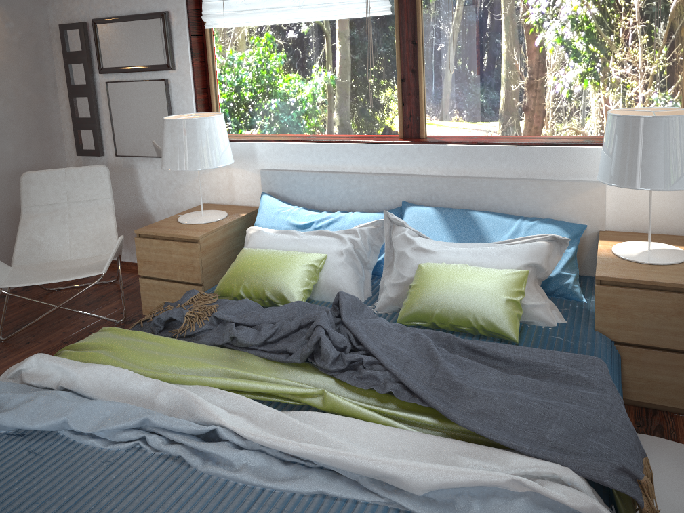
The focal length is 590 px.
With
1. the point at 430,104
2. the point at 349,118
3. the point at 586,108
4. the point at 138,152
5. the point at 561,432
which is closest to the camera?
the point at 561,432

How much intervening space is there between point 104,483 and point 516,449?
1072 mm

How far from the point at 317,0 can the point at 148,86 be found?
1258mm

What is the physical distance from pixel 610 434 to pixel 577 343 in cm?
70

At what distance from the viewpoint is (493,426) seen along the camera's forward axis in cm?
164

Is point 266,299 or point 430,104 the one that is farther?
point 430,104

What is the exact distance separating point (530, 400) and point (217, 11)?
9.23 feet

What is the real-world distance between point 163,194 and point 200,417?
2376mm

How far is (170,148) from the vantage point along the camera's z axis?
3.12 m

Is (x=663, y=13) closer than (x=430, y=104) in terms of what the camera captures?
Yes

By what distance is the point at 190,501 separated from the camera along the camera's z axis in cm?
162

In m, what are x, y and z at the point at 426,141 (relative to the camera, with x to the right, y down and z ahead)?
(0.44, -0.60, 3.05)

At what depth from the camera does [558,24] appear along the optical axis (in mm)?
2703

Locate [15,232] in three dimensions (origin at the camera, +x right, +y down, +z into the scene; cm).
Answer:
(-214, -16, 391)

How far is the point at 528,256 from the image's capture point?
249 cm

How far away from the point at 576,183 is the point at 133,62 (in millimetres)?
2734

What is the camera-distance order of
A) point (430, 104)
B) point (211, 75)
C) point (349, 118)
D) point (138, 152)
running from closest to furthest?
point (430, 104) → point (349, 118) → point (211, 75) → point (138, 152)

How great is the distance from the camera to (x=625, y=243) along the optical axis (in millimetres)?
2576

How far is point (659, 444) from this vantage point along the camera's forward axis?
2.15 meters

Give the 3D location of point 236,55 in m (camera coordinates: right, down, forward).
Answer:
(-0.65, -1.23, 3.49)

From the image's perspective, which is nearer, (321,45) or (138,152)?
(321,45)

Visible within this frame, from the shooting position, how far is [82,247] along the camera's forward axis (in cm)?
359

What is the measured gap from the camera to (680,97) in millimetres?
2608
